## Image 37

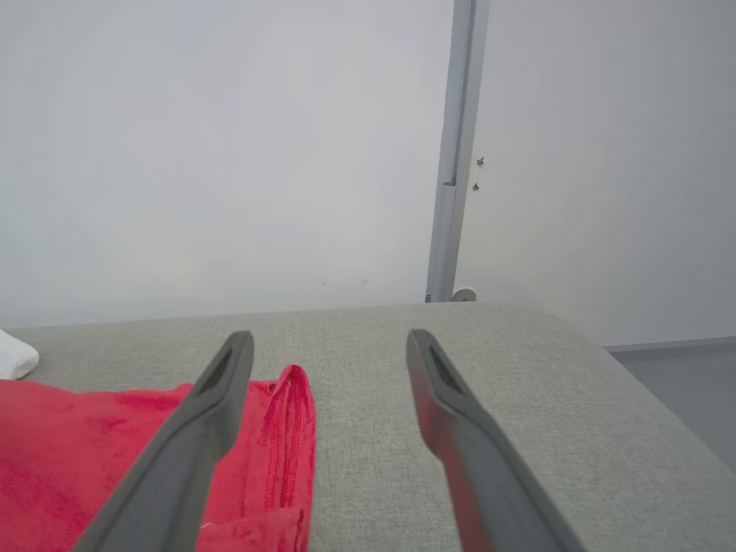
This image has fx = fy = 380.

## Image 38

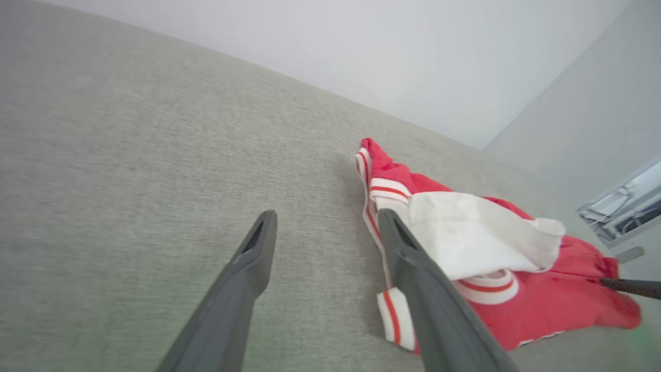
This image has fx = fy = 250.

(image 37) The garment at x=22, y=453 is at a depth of 0.207 m.
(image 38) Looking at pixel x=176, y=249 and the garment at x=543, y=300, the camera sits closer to pixel x=176, y=249.
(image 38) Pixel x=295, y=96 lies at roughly 0.319 m from the camera.
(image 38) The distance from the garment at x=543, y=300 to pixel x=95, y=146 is 0.364 m.
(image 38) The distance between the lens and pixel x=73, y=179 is 0.145 m.
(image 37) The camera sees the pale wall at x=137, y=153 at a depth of 0.455 m.
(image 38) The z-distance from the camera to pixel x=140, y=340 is 0.112 m.
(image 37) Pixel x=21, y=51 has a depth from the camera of 0.370 m.
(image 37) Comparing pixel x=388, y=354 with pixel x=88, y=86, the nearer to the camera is pixel x=388, y=354.
